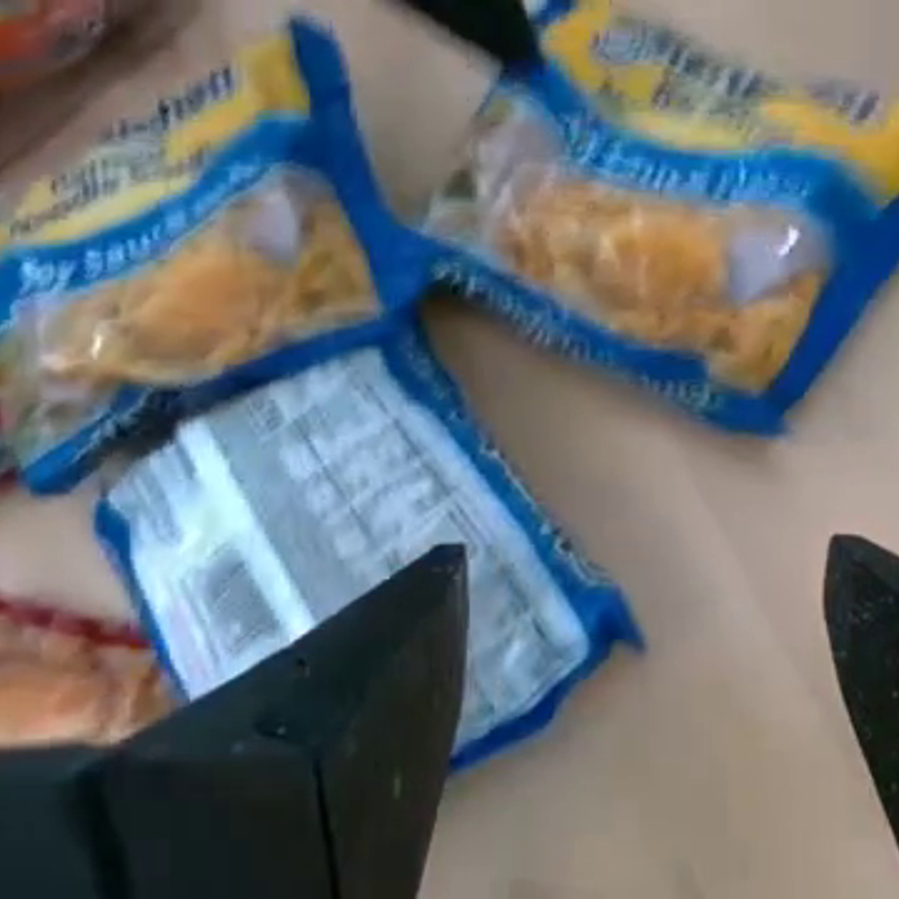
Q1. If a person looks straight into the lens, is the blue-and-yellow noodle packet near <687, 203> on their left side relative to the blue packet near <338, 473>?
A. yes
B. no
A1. A

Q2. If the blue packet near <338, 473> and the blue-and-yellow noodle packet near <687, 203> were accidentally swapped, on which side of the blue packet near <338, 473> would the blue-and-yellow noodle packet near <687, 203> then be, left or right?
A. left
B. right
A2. A

